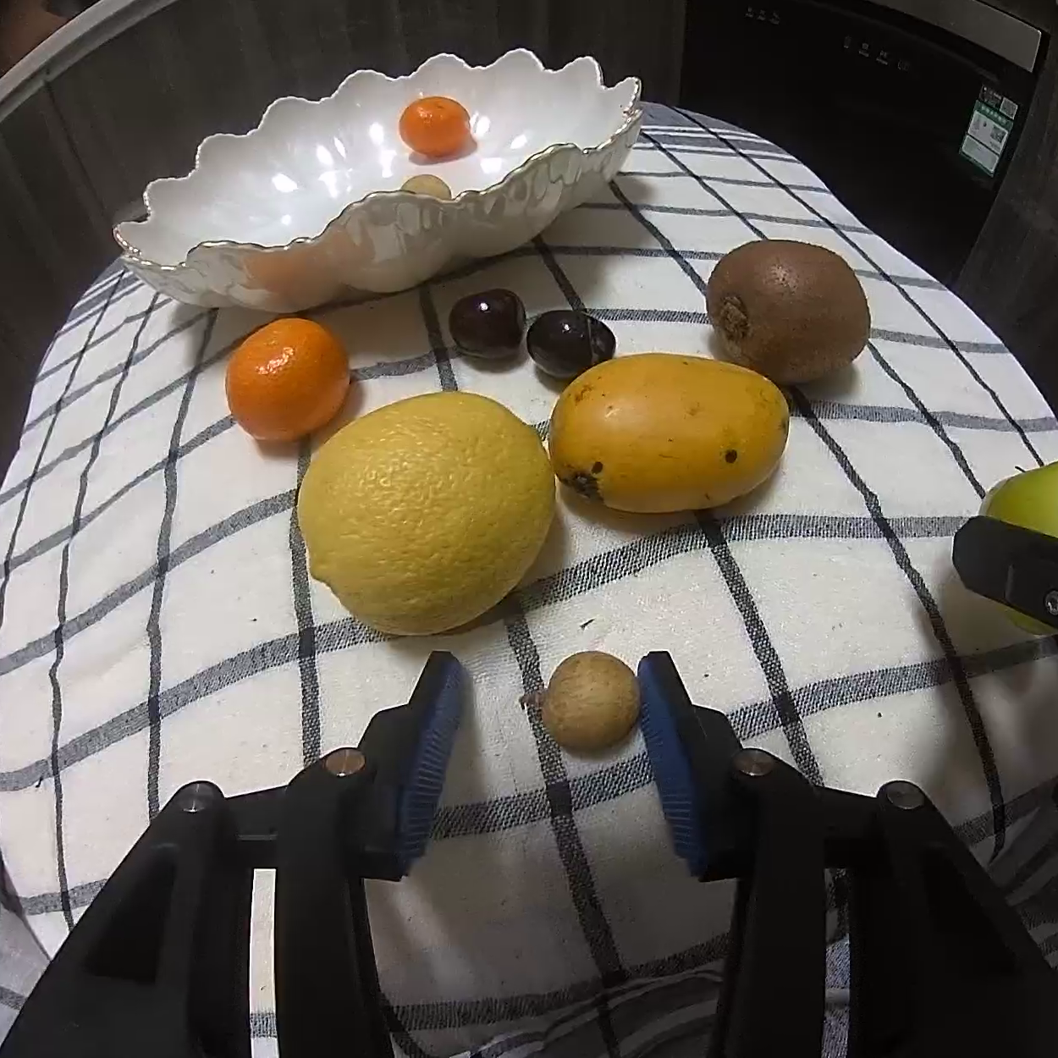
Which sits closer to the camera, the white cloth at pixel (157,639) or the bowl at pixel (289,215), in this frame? the white cloth
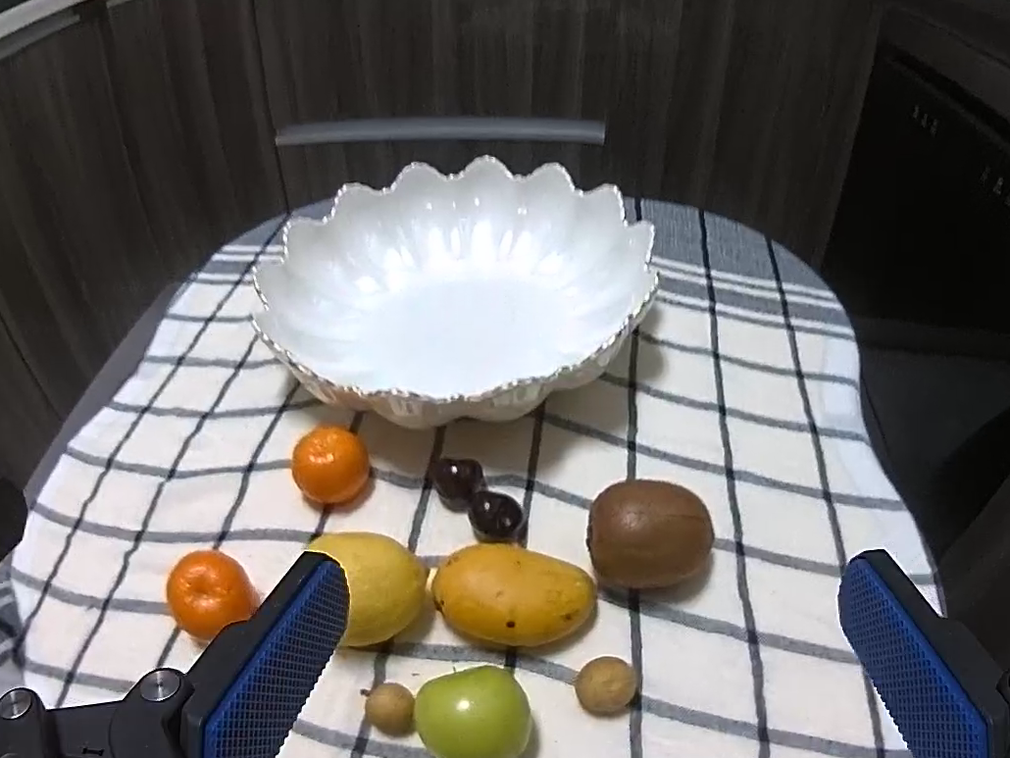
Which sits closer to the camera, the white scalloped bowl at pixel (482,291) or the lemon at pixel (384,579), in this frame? the lemon
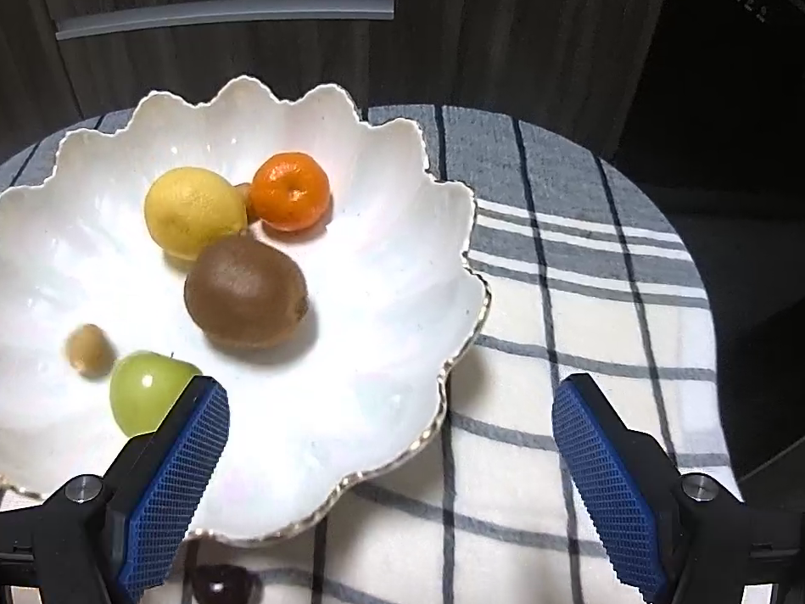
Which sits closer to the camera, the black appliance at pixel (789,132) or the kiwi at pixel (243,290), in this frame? the kiwi
